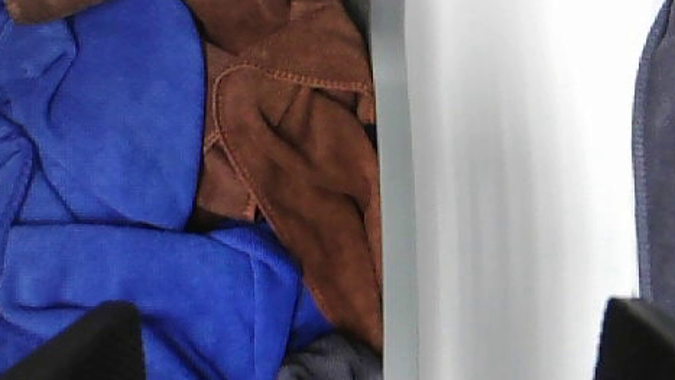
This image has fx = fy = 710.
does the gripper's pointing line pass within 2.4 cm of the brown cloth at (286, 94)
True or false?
false
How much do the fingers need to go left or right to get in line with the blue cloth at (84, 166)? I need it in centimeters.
left 11.6 cm
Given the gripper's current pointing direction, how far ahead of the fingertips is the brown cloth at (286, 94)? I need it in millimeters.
199 mm
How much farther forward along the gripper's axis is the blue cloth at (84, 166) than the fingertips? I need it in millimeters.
178 mm
